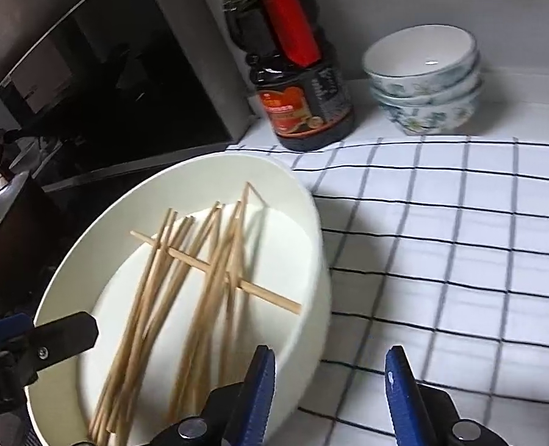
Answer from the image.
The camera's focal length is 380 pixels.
**Question:** Depth difference? the spot at pixel [145, 96] vs. the spot at pixel [28, 205].
**Answer:** Approximately 11.1 cm.

**Question:** What distance separates the spot at pixel [355, 69] from the camera?
**Answer:** Approximately 44.4 cm.

**Question:** How far does the camera sit from the spot at pixel [40, 174]?
**Answer:** Approximately 101.8 cm.

**Question:** Give me the depth of the spot at pixel [133, 401].
**Answer:** Approximately 26.1 cm.

**Question:** Next, the distance between the spot at pixel [355, 69] and the spot at pixel [302, 293].
**Answer:** Approximately 31.5 cm.

**Question:** Let me check the distance from the spot at pixel [40, 174] to the spot at pixel [145, 96].
**Answer:** Approximately 75.8 cm.

